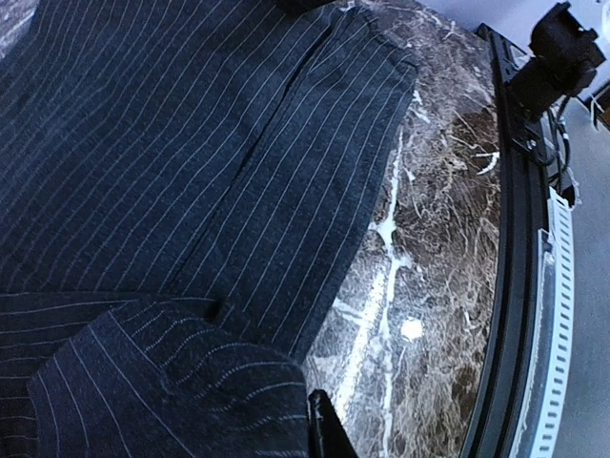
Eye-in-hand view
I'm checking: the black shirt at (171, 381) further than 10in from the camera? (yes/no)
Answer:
No.
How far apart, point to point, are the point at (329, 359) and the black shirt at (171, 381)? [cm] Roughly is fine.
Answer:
Approx. 10cm.
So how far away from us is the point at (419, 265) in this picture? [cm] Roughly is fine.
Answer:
Approx. 23cm.
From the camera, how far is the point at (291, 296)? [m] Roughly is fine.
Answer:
Approx. 0.19m.
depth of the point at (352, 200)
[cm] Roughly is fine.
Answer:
Approx. 22cm.
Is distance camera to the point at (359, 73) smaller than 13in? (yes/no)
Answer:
Yes.
